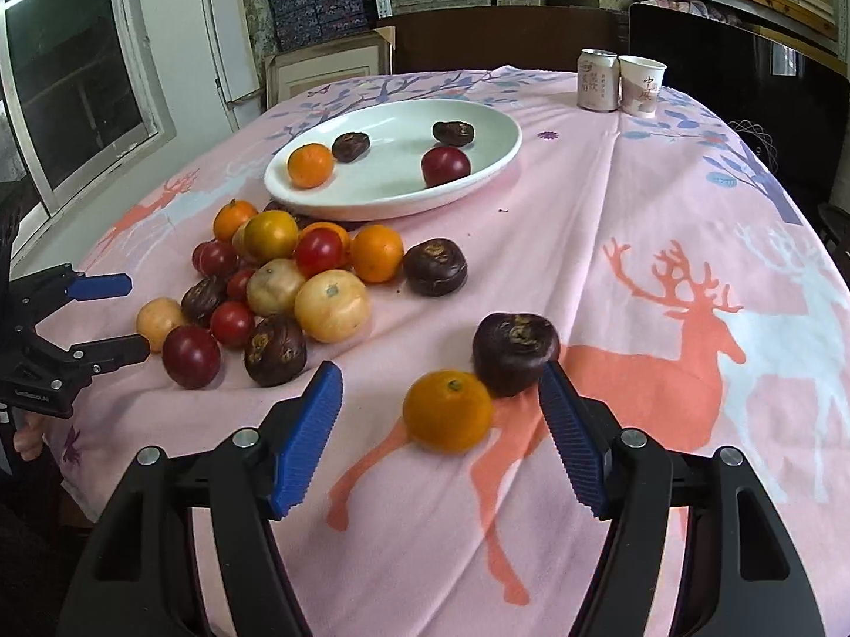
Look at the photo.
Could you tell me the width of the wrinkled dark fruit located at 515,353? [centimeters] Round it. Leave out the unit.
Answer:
4
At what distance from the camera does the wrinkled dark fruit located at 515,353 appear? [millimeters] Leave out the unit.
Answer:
162
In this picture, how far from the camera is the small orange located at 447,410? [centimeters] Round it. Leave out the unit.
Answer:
13
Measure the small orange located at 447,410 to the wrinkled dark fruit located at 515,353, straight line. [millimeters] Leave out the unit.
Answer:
47
